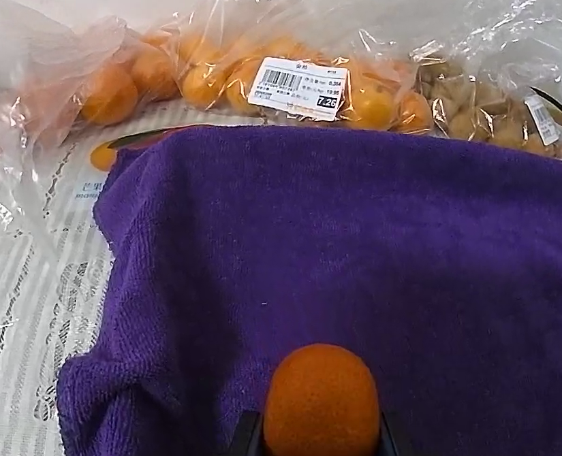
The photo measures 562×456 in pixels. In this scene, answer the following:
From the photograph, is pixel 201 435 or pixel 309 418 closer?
pixel 309 418

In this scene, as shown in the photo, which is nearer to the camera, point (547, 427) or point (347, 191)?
point (547, 427)

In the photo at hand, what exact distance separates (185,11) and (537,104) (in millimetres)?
256

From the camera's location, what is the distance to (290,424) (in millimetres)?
95

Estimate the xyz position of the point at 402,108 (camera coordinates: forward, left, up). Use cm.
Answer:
(25.9, -7.7, 8.1)

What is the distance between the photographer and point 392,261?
18.3cm

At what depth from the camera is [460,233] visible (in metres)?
0.200

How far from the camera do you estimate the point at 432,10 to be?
266 millimetres

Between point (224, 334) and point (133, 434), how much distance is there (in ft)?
0.198

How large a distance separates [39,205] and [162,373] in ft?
0.484

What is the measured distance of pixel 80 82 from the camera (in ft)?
0.740

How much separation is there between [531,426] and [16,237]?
10.02 inches

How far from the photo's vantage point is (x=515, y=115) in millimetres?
248

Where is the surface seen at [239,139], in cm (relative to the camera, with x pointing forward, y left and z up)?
(18.9, 1.9, 4.1)

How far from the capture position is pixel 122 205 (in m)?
0.181

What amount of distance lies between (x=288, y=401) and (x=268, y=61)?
227mm

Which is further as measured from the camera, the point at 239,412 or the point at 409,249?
the point at 409,249

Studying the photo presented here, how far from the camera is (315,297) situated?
0.166 m

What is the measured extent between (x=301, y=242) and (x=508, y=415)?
0.373ft

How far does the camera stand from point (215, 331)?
14.9cm

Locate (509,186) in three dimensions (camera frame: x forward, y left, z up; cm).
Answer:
(21.0, -12.6, 2.9)

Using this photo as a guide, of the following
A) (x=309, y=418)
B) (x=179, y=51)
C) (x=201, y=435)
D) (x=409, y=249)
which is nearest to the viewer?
(x=309, y=418)

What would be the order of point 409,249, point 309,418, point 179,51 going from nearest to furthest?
point 309,418 → point 409,249 → point 179,51
